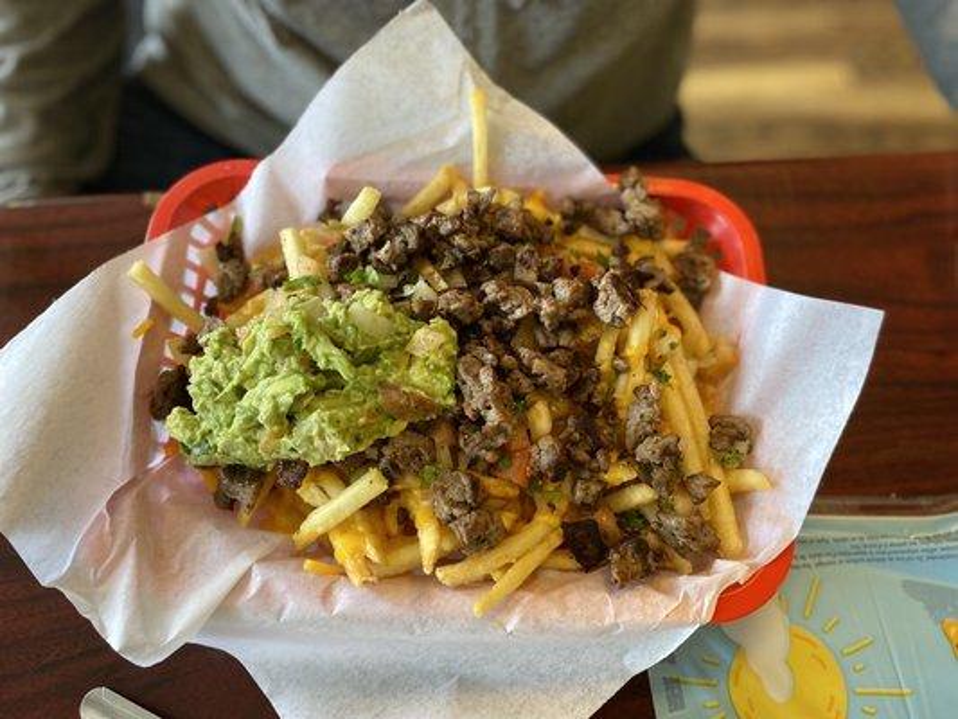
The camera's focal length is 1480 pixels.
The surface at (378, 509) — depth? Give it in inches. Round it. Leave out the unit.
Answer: 21
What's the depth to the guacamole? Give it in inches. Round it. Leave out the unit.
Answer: 20
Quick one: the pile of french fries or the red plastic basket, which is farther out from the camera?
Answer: red plastic basket
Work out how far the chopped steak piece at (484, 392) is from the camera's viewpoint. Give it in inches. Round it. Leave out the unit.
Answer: 21
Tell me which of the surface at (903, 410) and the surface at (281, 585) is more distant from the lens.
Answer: surface at (903, 410)
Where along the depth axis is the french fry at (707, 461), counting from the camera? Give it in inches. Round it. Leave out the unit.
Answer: 22
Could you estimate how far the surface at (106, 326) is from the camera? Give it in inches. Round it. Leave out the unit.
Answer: 22
